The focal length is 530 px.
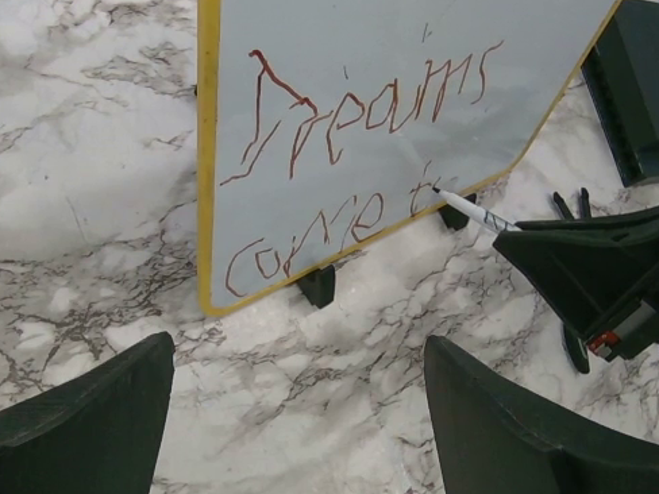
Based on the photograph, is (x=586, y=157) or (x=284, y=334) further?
(x=586, y=157)

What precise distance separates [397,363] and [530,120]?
0.679 feet

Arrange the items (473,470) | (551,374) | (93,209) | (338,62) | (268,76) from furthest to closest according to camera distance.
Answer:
(551,374), (93,209), (338,62), (268,76), (473,470)

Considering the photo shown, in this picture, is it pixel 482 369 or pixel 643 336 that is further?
pixel 643 336

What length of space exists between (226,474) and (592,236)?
0.248m

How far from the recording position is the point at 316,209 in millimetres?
293

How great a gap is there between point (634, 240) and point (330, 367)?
0.633 ft

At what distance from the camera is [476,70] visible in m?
0.296

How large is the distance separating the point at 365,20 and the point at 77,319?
218 millimetres

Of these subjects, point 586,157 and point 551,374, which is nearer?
point 551,374

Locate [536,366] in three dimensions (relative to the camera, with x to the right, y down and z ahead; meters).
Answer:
(0.169, 0.098, 0.427)

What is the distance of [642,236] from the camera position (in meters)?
0.265

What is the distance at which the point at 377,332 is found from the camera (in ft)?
1.225

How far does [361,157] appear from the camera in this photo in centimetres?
28.2

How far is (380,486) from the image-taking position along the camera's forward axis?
339 millimetres

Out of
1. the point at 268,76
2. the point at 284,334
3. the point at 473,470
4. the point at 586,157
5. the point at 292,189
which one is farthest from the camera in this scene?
the point at 586,157

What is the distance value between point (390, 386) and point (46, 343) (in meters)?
0.219

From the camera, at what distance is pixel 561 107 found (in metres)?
0.541

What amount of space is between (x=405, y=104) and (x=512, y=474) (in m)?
0.221

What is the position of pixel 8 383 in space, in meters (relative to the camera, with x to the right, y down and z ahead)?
(-0.168, 0.072, 0.269)

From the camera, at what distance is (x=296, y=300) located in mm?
353

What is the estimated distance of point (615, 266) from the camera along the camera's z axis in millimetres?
287

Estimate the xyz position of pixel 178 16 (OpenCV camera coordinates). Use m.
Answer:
(-0.106, -0.161, 0.379)
